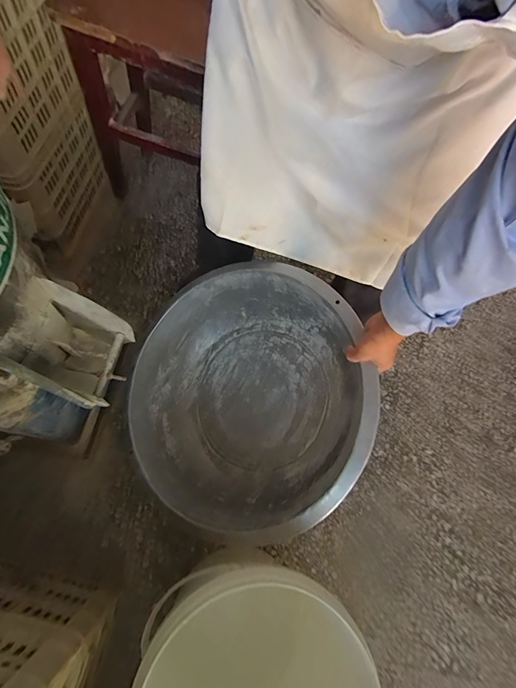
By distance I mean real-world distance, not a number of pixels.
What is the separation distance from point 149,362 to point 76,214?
511mm

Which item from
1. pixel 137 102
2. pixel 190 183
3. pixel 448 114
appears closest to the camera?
pixel 448 114

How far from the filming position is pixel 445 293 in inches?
15.16

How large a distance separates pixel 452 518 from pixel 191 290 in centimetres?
88.4

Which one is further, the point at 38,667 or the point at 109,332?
the point at 109,332

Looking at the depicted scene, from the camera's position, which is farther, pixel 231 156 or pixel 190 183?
pixel 190 183

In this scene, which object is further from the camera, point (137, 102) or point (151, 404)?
point (137, 102)

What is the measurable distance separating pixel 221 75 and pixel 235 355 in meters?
0.54

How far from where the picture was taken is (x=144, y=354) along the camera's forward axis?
0.78 meters

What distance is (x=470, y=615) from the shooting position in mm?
818

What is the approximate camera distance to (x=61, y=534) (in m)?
0.73

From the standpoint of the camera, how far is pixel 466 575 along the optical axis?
848mm

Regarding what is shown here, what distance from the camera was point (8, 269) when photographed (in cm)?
36.9

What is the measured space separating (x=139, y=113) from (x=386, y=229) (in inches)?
34.01

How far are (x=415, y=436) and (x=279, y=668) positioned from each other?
62.2 centimetres

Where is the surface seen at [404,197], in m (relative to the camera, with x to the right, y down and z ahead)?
(0.235, -0.235, 0.549)

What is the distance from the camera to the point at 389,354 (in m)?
0.53

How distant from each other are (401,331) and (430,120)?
30.7cm

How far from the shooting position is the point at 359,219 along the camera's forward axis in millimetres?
579

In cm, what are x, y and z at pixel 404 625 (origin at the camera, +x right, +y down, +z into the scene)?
(33.9, 64.9, 79.2)

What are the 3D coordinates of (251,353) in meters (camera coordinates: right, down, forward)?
(-0.016, 0.022, 0.825)

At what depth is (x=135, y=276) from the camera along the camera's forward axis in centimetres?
100.2

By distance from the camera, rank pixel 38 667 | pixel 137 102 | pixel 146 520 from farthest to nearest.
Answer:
pixel 137 102, pixel 146 520, pixel 38 667
